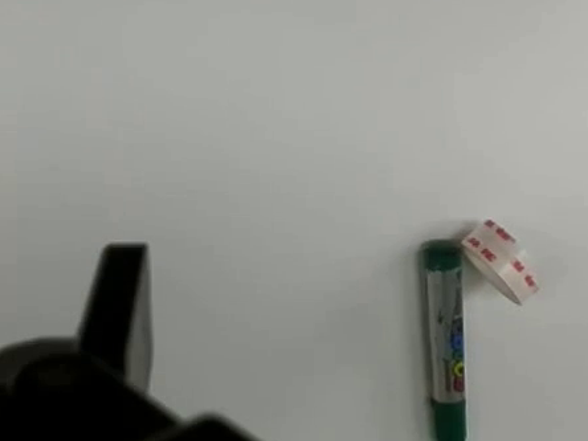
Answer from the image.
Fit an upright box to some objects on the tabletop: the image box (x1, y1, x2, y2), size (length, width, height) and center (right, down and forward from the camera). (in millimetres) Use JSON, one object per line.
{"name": "white red tape roll", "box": [461, 220, 539, 305], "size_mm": [41, 23, 42], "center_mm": [101, 19, 508]}

